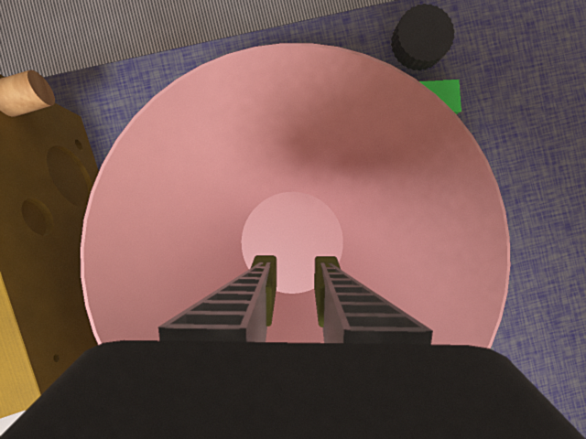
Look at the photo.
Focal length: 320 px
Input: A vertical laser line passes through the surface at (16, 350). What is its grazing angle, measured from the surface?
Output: Approximately 90°
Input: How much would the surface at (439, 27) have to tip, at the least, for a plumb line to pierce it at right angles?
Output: Approximately 0°
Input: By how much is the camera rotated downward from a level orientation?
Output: Approximately 88°
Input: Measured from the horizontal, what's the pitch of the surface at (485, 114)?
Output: Approximately 0°
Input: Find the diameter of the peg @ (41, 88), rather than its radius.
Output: Approximately 2.3 cm
